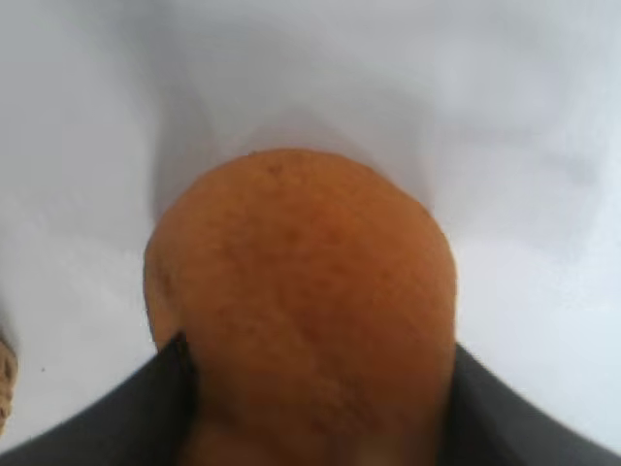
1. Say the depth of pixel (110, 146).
5 inches
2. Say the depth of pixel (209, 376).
4 inches
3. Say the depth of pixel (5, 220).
6 inches
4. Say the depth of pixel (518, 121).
4 inches
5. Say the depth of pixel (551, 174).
5 inches
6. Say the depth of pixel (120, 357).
7 inches
